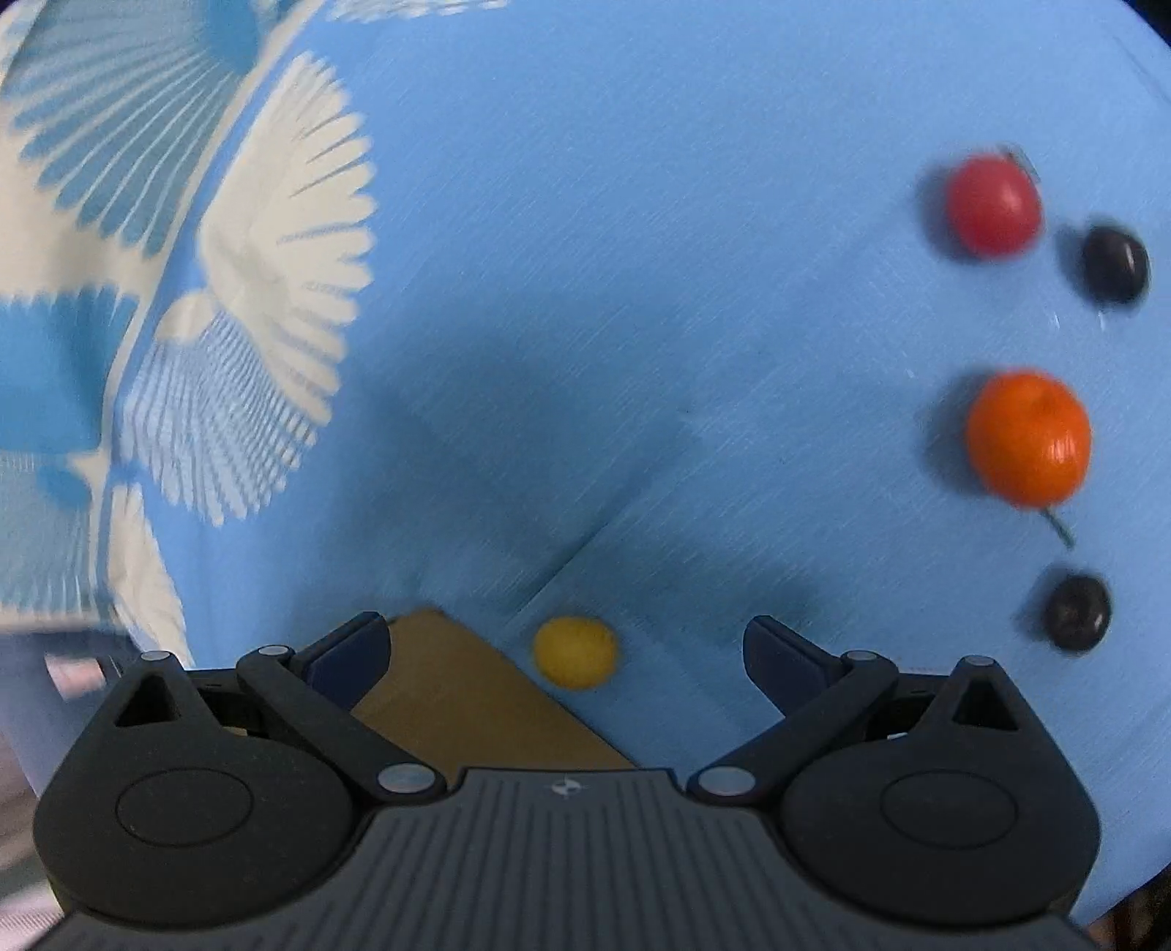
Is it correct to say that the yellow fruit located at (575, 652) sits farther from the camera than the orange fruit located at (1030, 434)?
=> yes
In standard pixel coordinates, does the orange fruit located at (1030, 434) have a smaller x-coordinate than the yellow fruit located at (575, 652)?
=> no
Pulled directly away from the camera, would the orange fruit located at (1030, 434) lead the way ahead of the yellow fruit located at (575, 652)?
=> no
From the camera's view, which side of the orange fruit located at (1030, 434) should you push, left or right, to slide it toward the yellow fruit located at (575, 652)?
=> right
